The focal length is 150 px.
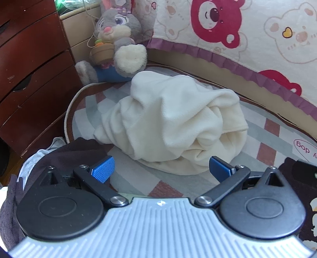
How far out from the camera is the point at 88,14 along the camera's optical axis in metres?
0.462

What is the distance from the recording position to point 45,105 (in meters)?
0.359

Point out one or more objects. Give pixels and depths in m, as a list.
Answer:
- purple frill [235, 65]: 0.474 m

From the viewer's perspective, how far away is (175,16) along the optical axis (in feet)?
1.581

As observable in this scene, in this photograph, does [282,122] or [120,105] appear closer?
[120,105]

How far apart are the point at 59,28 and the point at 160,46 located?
14.54 inches

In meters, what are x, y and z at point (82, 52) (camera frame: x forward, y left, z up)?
(0.553, 0.353, 0.325)

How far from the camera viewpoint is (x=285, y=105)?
41.9cm

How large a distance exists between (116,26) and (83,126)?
392 mm

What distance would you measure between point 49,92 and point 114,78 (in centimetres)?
26.3

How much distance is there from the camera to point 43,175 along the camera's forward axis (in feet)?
0.242

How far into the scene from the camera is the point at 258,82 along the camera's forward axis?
1.477 ft

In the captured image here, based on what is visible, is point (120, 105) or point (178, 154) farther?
point (120, 105)

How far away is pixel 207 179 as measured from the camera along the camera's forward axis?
35.2 cm

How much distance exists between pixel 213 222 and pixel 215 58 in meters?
0.584

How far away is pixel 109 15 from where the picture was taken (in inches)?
17.97

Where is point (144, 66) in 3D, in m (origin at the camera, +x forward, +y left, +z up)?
(0.496, 0.057, 0.203)

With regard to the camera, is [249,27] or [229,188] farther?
[249,27]
